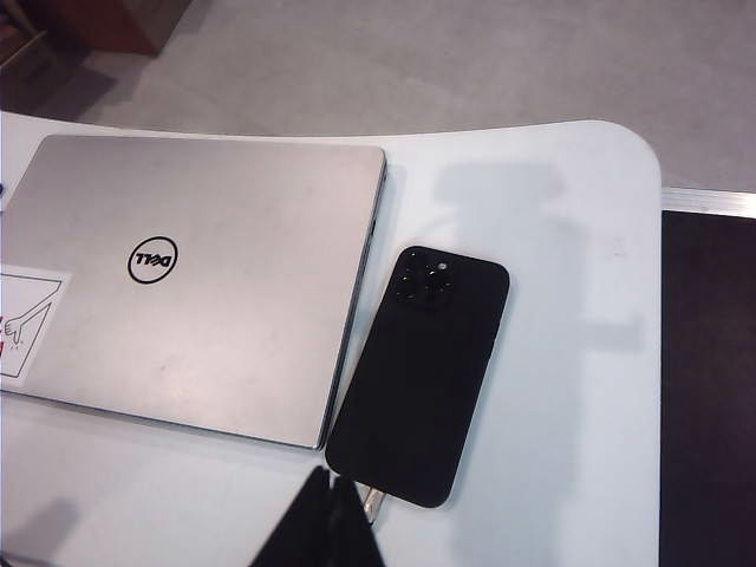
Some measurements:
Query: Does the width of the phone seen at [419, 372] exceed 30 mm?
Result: yes
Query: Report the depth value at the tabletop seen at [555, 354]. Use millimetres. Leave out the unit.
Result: 343
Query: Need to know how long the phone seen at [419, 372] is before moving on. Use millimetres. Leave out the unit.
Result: 163
